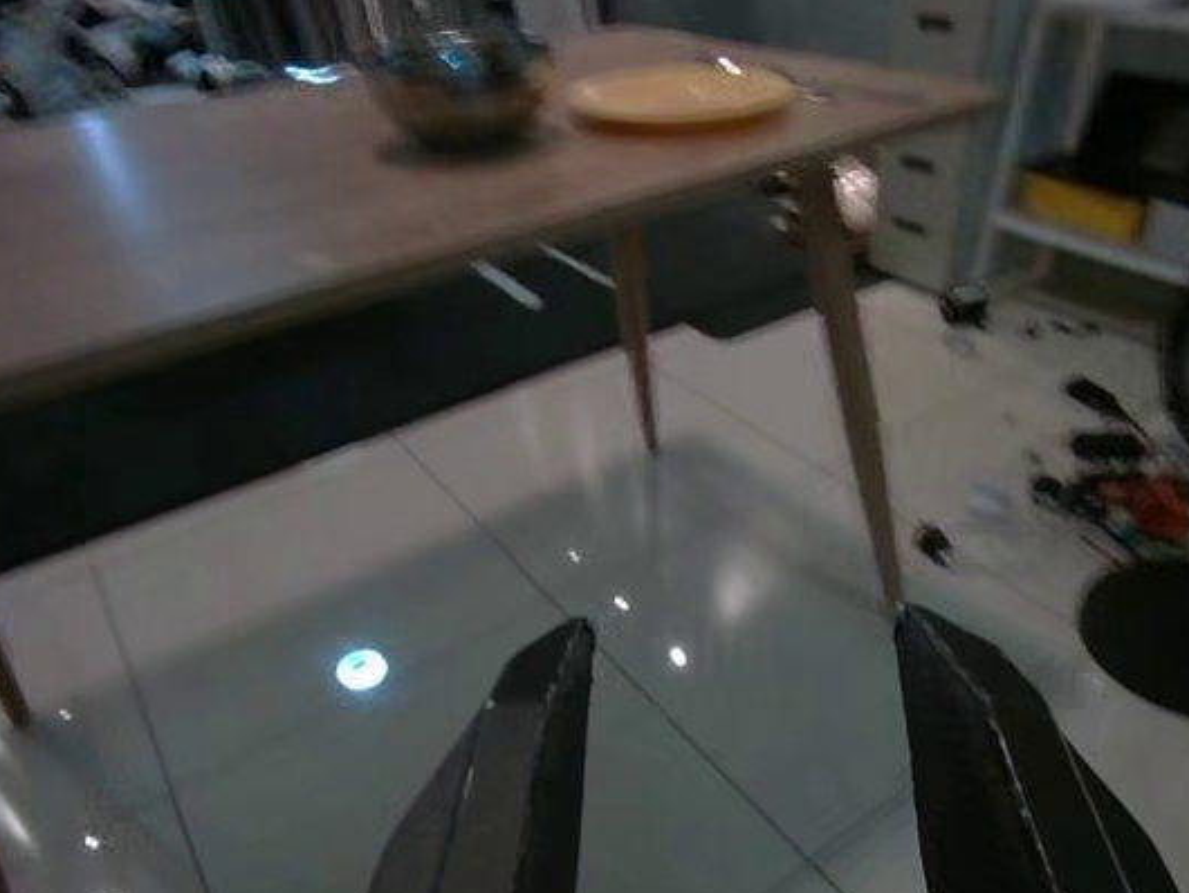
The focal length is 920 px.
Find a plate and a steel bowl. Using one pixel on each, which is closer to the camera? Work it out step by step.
Plate: at (692, 93), depth: about 82.9 cm
Steel bowl: at (458, 86), depth: about 71.4 cm
Compare the depths: 71.4 < 82.9
Closer: steel bowl
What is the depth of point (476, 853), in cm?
7.2
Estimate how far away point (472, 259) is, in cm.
58.1
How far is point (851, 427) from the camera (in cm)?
107.1
